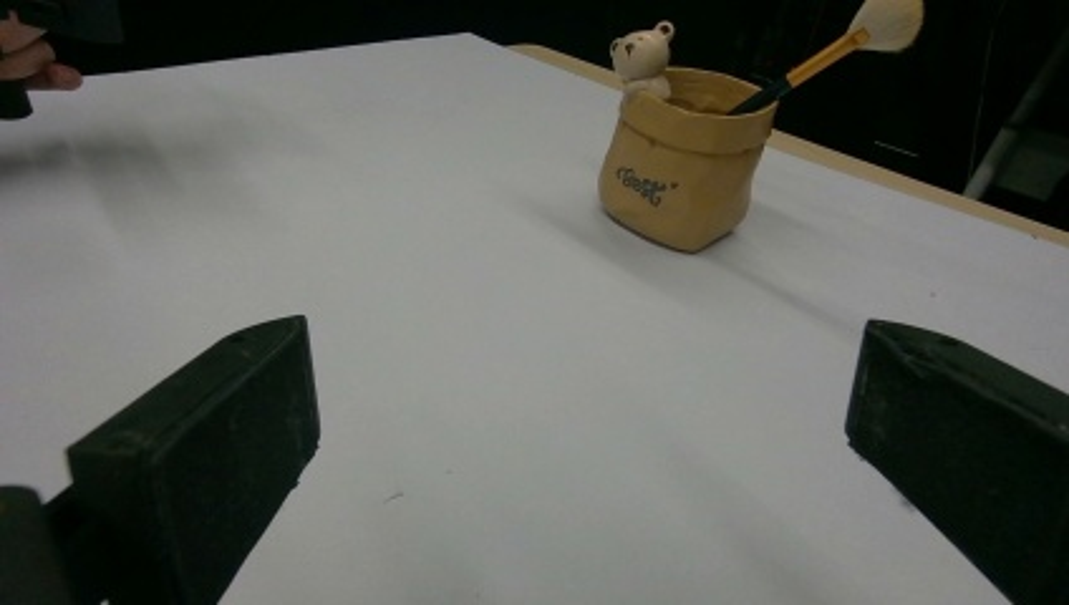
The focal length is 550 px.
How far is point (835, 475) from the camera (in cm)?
18.9
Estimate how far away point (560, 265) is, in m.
0.285
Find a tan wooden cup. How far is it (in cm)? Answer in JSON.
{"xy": [684, 149], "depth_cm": 26.6}
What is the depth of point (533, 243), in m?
0.302
